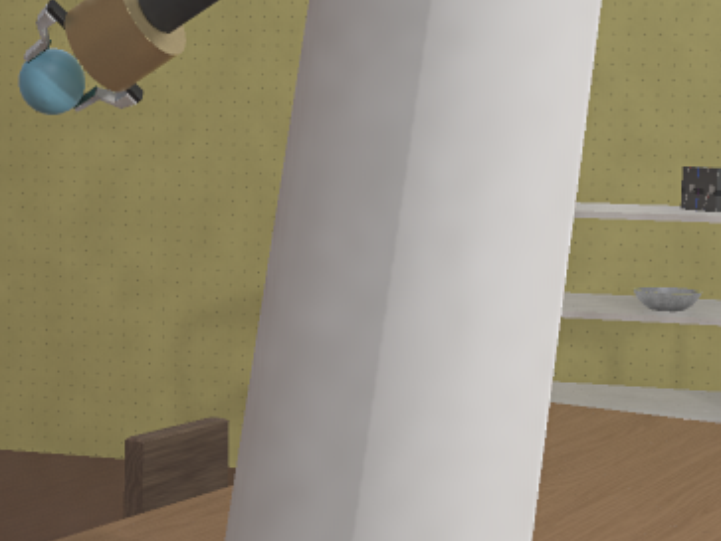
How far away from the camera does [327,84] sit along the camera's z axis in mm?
346

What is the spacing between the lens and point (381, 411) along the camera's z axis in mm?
324

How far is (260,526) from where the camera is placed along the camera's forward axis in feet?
1.09

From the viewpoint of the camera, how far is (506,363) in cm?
33.3

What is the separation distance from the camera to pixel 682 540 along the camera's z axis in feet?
4.11

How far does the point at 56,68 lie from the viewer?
4.404 ft

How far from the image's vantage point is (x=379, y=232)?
0.33 meters
